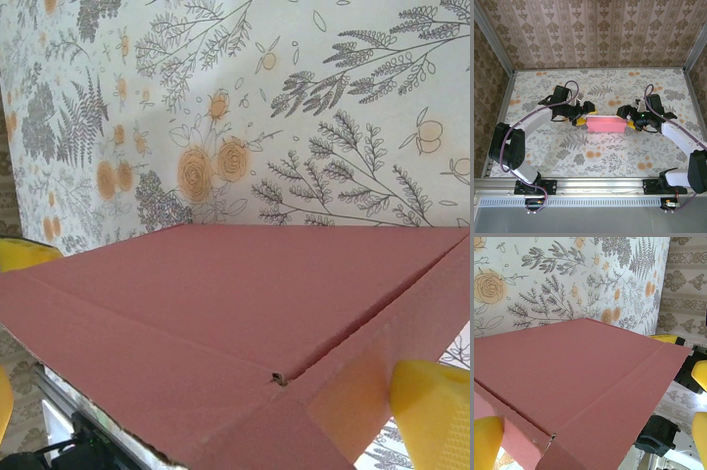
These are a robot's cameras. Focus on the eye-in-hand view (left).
The horizontal offset in the image from the tool tip to the box located at (x=212, y=313) is 0.4 centimetres right.
In the gripper's frame, the box located at (x=212, y=313)'s up/down displacement from the approach line is 0.5 centimetres up.
For the fingertips to be even with the box located at (x=212, y=313), the arm must advance 2.1 centimetres.
